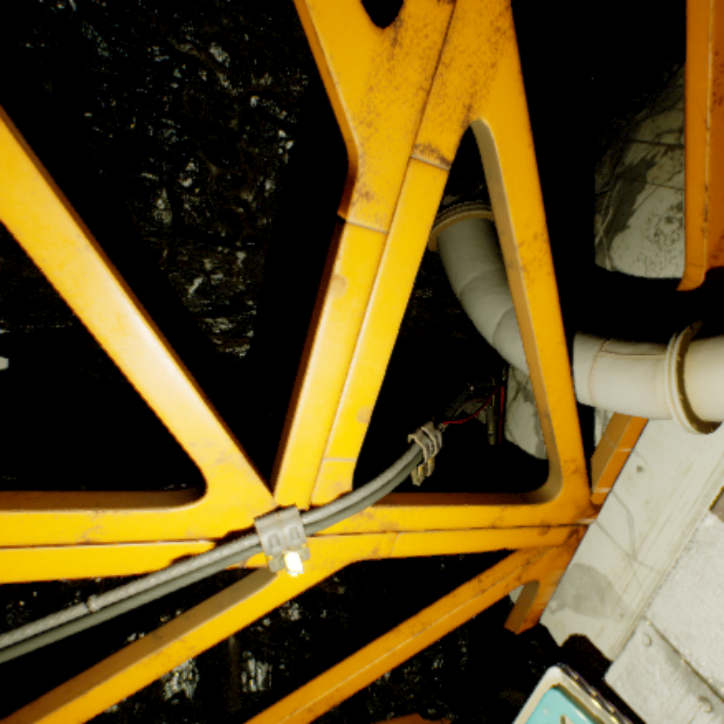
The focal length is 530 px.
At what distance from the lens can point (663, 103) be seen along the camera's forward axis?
385 centimetres

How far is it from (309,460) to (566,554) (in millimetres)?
2435

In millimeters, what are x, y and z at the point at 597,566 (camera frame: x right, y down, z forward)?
(1801, 1561, 3807)

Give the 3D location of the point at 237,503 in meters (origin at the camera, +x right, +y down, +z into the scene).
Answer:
(-0.62, 0.72, 2.71)

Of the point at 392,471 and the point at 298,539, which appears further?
the point at 392,471

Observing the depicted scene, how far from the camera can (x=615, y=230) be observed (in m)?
4.10

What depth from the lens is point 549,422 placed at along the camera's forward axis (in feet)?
10.8

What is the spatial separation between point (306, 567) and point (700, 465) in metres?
2.57

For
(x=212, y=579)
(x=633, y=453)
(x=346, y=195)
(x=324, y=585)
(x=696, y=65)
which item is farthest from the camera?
(x=324, y=585)

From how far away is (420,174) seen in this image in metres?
2.31

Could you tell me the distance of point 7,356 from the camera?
3823 millimetres

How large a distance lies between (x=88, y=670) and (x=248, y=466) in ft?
5.25

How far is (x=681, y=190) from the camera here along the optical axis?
11.9 feet

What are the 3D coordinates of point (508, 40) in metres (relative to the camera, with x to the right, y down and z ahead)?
(0.61, -1.31, 2.20)

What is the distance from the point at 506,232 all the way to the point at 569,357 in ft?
3.36

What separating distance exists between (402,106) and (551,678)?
3199 mm

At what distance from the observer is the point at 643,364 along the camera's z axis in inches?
111

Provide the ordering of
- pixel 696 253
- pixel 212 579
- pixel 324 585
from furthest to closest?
1. pixel 324 585
2. pixel 212 579
3. pixel 696 253

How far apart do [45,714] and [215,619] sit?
976 millimetres

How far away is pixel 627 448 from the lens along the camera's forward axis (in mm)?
3646

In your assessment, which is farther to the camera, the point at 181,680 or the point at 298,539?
the point at 181,680

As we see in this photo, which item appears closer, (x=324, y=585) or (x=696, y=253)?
(x=696, y=253)

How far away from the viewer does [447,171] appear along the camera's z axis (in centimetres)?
234
